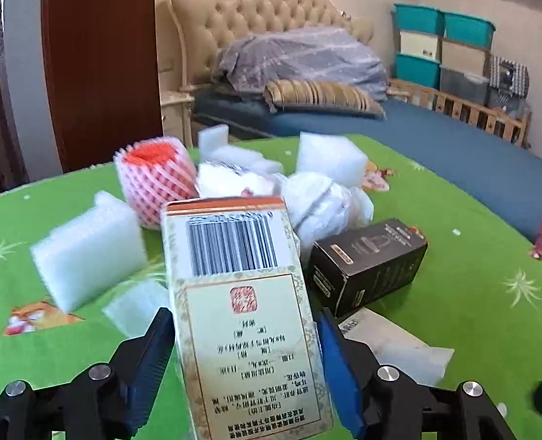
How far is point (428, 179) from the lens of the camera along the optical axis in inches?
16.24

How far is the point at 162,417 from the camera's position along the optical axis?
12.4 cm

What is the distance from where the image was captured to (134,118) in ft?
2.11

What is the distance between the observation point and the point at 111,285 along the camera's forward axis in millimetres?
199

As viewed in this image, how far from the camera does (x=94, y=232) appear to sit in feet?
0.59

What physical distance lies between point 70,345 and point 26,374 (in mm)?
40

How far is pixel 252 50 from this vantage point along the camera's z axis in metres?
1.48

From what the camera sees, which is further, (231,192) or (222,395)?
(231,192)

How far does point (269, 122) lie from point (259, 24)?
3.537ft

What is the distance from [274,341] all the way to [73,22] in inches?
28.42

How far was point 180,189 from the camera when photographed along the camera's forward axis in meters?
0.24

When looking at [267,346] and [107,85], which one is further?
[107,85]

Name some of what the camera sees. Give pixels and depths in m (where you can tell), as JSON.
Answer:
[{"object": "red-and-white foam net", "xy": [157, 178]}, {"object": "barcode", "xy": [232, 244], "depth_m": 0.111}]

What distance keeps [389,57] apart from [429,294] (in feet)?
11.85

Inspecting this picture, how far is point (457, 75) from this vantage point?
2432mm

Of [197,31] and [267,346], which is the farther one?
[197,31]

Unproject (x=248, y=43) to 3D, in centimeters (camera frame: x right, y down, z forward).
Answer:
(-10.3, -99.3, 147.7)

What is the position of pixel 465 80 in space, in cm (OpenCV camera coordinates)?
(202.6, -146.9, 237.7)
